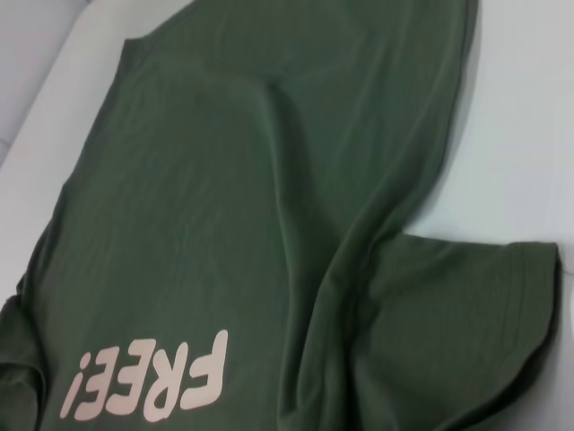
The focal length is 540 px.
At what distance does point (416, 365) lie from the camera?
254mm

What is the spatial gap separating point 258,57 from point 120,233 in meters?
0.21

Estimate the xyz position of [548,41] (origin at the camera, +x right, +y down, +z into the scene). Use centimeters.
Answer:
(14.1, -9.7, 30.2)

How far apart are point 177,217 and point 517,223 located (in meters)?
0.29

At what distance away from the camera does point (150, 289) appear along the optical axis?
1.434 ft

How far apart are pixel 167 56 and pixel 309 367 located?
1.680 ft

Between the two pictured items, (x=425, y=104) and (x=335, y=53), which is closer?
(x=425, y=104)

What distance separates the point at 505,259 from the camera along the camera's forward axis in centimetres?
25.1

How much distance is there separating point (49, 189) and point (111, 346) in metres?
0.37

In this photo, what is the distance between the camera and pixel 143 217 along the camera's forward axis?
0.50 metres

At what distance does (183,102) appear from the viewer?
57.7 centimetres

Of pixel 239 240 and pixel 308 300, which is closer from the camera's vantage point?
pixel 308 300

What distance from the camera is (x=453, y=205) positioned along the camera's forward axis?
0.941 ft

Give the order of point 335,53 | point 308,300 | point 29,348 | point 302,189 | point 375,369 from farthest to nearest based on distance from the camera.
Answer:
point 29,348
point 335,53
point 302,189
point 308,300
point 375,369

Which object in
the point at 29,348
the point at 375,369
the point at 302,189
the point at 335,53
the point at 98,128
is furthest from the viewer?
the point at 98,128

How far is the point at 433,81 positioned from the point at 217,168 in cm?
19.9

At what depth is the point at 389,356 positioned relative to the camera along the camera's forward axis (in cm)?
26.5

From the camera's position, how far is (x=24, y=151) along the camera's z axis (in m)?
0.90

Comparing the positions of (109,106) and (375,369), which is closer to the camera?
(375,369)

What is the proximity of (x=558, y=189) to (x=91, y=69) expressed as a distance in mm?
806

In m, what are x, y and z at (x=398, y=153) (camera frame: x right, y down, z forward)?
(0.064, -0.038, 0.327)

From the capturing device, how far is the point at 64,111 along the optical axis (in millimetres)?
868

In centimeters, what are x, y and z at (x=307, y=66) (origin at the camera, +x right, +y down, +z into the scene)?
(1.3, -12.5, 45.2)
